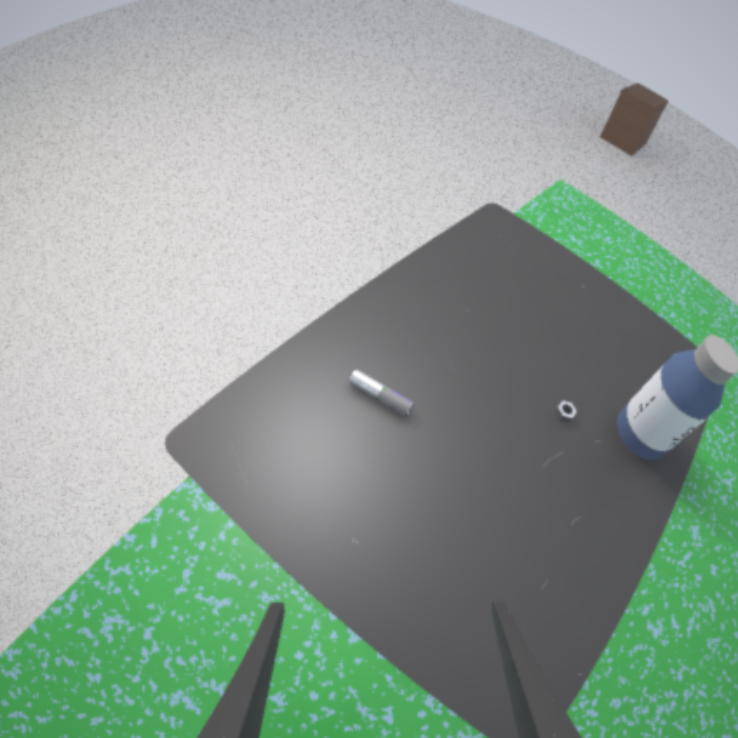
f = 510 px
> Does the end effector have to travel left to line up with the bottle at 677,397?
no
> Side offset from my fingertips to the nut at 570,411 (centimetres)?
right 13.3
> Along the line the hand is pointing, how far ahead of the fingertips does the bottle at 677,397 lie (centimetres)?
15.8
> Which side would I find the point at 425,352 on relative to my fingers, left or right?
right
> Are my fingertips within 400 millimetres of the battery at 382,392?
yes
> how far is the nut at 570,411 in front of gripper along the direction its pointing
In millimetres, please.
212
